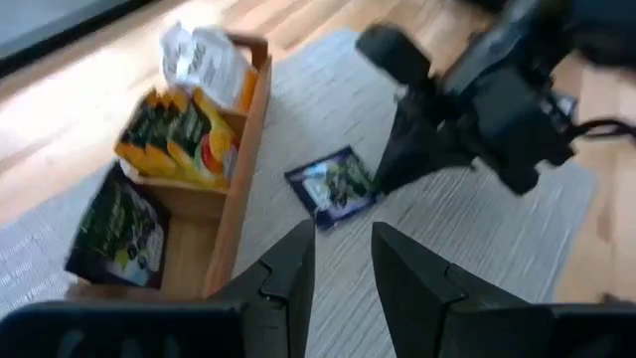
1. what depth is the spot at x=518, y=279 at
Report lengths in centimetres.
29.4 centimetres
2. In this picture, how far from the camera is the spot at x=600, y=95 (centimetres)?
49.5 centimetres
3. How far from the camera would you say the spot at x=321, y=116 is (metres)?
0.371 metres
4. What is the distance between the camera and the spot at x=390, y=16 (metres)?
0.536 metres
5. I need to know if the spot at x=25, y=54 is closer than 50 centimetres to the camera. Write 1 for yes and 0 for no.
1
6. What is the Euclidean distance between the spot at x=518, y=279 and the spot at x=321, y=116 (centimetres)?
25.7 centimetres
